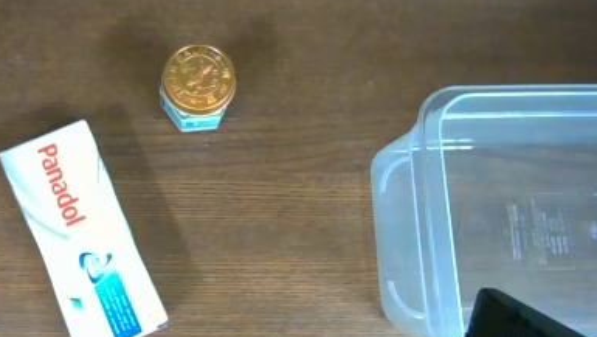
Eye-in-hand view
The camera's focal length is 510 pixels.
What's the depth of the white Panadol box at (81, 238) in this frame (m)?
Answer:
0.25 metres
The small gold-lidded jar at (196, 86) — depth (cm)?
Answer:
26 centimetres
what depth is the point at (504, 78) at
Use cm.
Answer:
37 centimetres
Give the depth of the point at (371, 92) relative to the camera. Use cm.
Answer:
34 centimetres
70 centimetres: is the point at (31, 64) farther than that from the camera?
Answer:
No
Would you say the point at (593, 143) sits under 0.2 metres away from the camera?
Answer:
No
